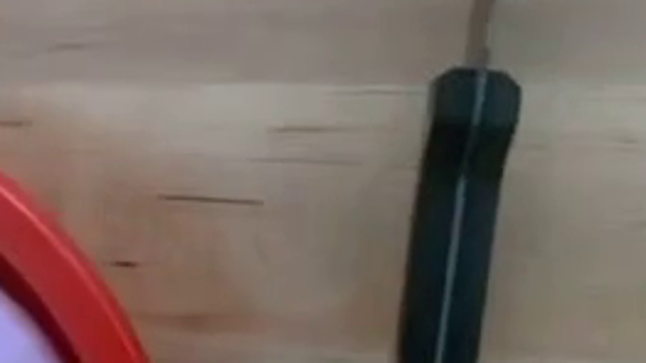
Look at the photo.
Input: What is the distance between the camera and the surface at column 134, row 312, in cm? Leave out the unit.
Output: 14.9
Input: Is it more than 20 cm from the camera to the surface at column 506, row 221? Write 1 for yes and 0 for no.
Output: 0
Input: what is distance of the surface at column 208, row 65 to the camera
Use cm. Leave out the unit.
Output: 14.1
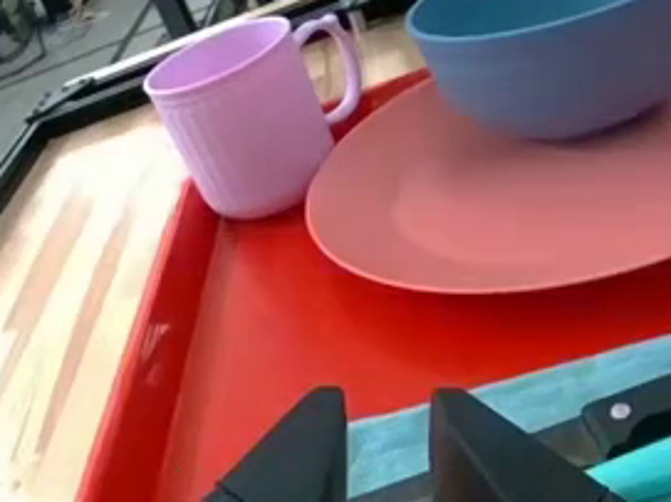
Input: What is the distance between the camera and the surface at column 172, row 233, in cm? Leave out the unit.
Output: 44.3
Input: Is it more than 90 cm from the camera to the surface at column 654, row 179? Write 1 for yes and 0 for no.
Output: 0
Input: what is distance of the surface at column 451, row 196 to the camera
Use cm. Leave out the unit.
Output: 40.2
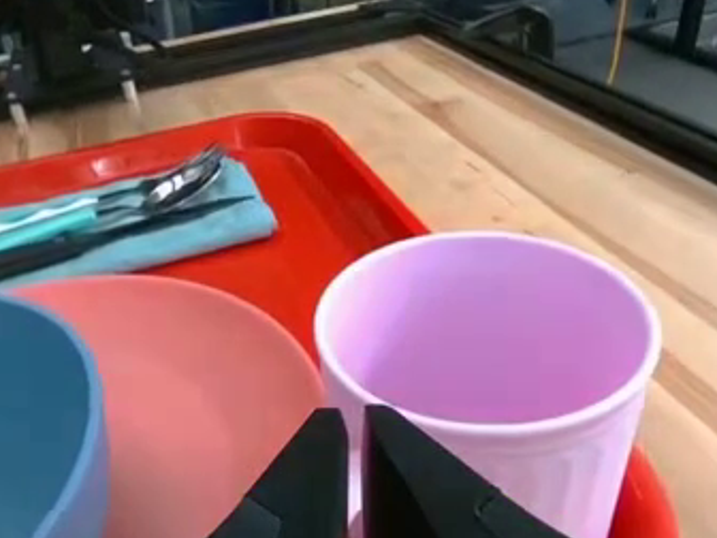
Input: What is the distance between the camera and the surface at column 103, row 235, in cm? Leave out the unit.
Output: 40.7
Input: Is it more than 9 cm from the camera to the surface at column 508, row 312? Write 1 for yes and 0 for no.
Output: 1
Input: what is distance of the surface at column 231, row 500 to the camera
Use cm. Leave out the unit.
Output: 23.1
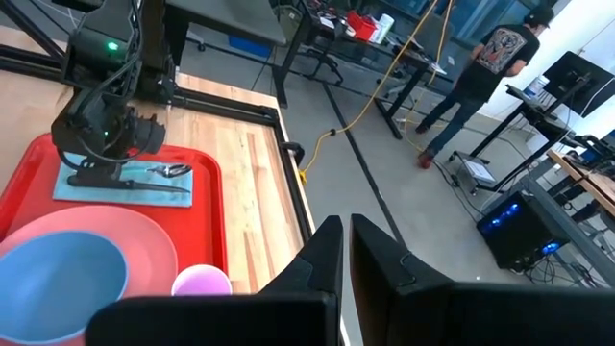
Input: What is the distance between the camera and the surface at column 428, row 129, in cm? Leave out the unit.
Output: 393.3
Input: Is it more than 180 cm from the camera to the surface at column 364, row 124? Write 1 for yes and 0 for no.
Output: 1
Input: what is distance of the surface at column 128, row 32 to the camera
Use cm. Leave out the unit.
Output: 42.4
